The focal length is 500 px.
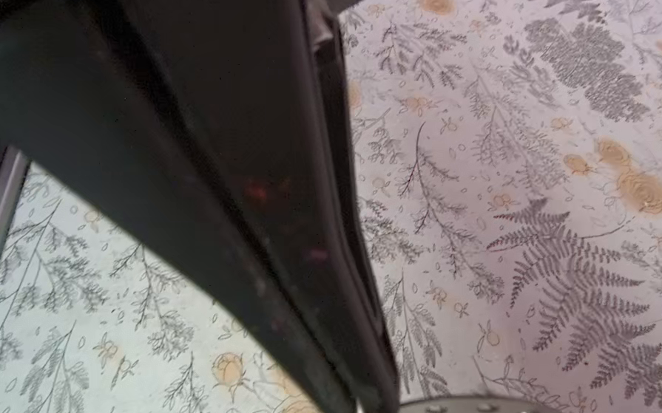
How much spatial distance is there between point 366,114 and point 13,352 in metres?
0.284

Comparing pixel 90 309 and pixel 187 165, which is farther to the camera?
pixel 90 309

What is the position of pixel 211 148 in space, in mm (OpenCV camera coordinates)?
(-16, -7, 68)

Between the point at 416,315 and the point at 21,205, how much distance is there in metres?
0.276

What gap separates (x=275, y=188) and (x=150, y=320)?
273 mm

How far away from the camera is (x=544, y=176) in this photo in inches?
15.31

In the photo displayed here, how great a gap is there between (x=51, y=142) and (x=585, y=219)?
37.6cm

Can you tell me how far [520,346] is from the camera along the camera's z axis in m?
0.308

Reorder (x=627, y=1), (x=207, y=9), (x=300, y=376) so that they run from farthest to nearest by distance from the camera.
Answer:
(x=627, y=1)
(x=300, y=376)
(x=207, y=9)

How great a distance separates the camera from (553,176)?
38.9 centimetres

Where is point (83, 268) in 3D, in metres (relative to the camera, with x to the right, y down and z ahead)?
(-0.156, 0.036, 0.336)

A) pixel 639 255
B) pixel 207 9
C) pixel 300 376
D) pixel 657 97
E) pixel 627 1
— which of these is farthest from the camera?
pixel 627 1

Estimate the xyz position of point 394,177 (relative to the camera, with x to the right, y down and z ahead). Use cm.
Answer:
(5.1, -2.2, 38.3)

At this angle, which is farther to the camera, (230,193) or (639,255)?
(639,255)

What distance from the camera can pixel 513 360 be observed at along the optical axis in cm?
30.3

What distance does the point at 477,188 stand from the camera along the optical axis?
37.9 centimetres

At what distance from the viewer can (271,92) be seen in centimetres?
6.6

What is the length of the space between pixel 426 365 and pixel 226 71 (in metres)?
0.269

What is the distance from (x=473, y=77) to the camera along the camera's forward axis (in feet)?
1.494

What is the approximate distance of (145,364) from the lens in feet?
0.986

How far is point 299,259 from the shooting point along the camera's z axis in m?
0.075

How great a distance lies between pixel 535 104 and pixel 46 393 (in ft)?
1.353

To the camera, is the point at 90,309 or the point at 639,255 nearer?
the point at 90,309
